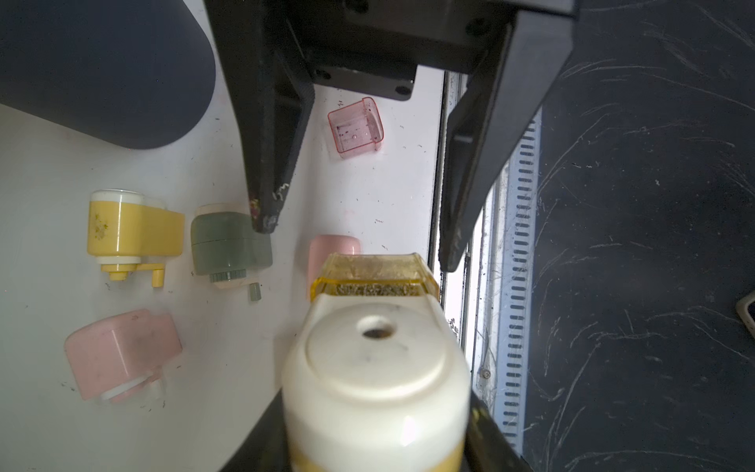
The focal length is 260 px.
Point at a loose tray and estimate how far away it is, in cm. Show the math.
Location: (354, 126)
Opposite edges: (332, 136), (381, 120)
Span in the image = √((381 − 332)² + (136 − 120)²) = 52 px
Actual span ≈ 6.7 cm
Distance from the camera = focal length × actual span ÷ span in the image = 260 × 6.7 ÷ 52 = 33.5 cm
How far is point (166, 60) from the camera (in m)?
0.276
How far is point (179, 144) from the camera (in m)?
0.345
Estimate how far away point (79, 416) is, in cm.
32.2
